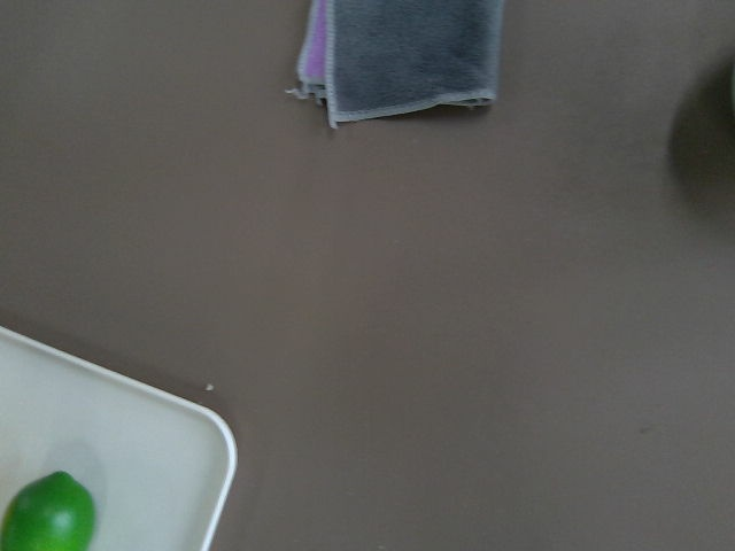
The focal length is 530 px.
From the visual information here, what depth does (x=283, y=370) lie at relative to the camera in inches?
13.46

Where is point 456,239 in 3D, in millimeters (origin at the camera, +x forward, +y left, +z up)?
(327, -54, 21)

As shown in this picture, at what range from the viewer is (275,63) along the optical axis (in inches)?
14.32

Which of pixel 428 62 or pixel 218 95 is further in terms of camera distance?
pixel 218 95

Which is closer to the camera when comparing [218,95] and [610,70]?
[610,70]

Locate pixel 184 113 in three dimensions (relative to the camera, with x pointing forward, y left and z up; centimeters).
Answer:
(37.4, 13.0, 11.3)

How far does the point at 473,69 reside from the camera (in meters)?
0.324

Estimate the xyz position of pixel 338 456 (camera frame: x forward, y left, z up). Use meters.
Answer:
(0.329, 0.019, -0.113)

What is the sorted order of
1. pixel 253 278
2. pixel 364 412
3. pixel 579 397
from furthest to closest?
pixel 253 278
pixel 364 412
pixel 579 397

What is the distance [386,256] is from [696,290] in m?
0.178

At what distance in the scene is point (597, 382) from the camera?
303 mm

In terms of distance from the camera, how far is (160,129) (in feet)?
1.238

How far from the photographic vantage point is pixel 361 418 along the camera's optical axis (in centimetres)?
32.9

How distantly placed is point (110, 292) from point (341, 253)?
16.9 cm

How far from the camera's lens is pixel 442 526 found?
0.313 m

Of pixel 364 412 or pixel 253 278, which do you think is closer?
pixel 364 412

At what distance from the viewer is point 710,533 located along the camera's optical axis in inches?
11.20

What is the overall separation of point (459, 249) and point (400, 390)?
94mm

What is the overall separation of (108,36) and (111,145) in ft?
0.278

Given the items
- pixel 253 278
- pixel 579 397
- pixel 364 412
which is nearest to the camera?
pixel 579 397

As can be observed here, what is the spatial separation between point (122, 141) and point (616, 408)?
1.214 ft

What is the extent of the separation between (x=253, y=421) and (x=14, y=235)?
0.232 metres

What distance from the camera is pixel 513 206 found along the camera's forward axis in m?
0.322
